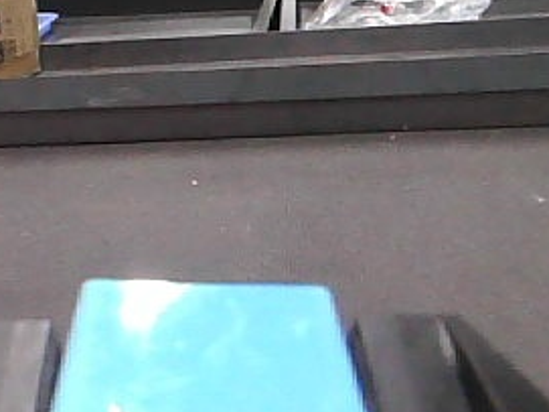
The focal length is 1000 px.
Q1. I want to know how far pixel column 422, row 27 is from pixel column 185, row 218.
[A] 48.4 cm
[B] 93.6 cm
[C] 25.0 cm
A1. A

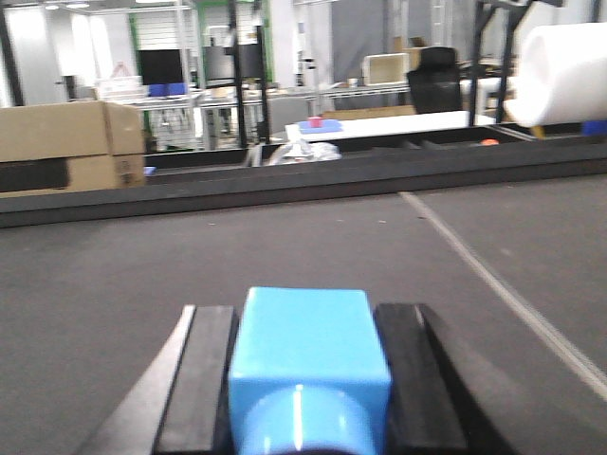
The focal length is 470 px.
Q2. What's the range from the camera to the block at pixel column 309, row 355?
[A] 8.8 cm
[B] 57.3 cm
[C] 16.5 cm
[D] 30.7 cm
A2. A

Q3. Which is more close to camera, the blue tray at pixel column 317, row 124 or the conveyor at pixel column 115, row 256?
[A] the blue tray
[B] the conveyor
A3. B

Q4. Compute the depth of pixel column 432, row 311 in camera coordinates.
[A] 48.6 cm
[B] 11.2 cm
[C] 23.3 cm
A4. B

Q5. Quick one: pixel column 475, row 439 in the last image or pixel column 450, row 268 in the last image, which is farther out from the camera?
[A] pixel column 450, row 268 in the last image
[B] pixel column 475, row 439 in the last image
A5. A

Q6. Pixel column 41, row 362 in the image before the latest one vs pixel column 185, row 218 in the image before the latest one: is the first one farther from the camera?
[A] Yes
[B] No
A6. B

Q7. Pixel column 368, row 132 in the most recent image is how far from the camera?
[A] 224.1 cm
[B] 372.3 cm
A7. A

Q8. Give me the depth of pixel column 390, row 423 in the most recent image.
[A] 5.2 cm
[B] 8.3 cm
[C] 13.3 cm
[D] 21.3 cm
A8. B

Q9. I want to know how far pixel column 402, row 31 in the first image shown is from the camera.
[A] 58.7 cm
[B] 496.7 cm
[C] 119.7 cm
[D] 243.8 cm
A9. C

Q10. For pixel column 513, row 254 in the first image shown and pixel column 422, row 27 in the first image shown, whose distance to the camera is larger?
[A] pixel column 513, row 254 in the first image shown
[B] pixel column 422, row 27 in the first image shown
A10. B

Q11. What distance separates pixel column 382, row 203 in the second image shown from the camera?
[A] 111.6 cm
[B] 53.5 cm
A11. A

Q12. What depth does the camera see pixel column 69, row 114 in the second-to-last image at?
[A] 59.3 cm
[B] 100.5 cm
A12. B

